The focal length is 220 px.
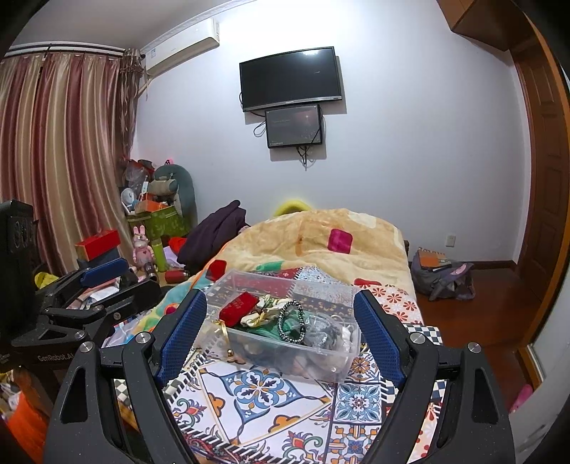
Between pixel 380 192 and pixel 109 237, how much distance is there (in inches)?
71.43

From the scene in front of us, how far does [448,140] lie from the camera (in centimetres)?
113.3

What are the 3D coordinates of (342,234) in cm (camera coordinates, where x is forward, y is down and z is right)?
(78.8, -0.7, 23.5)

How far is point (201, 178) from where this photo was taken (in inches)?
72.09

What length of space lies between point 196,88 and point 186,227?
127.8 cm

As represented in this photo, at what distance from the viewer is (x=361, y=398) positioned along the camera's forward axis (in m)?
0.225

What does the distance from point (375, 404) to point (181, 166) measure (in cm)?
206.9

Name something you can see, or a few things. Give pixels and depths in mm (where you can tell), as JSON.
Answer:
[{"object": "beaded bracelet", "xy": [291, 323]}, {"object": "patterned bedspread", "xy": [249, 396], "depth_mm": 242}, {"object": "clear plastic box", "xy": [334, 364]}, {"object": "bag", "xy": [442, 274], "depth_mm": 1096}, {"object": "red pouch", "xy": [237, 308], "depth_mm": 320}]

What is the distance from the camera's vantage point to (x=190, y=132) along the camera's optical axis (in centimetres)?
170.4

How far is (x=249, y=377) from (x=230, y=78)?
1931mm

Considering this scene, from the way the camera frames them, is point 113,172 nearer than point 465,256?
No

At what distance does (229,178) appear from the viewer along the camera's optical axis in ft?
5.771

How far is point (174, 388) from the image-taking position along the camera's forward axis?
24.0 centimetres

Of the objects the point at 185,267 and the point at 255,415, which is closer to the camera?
the point at 255,415

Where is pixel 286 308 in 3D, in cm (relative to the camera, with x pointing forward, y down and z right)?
(31.7, 10.7, 1.1)

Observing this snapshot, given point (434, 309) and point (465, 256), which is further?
point (465, 256)

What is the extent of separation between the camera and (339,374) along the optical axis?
9.71 inches

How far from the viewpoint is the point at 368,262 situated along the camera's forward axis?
0.697 meters
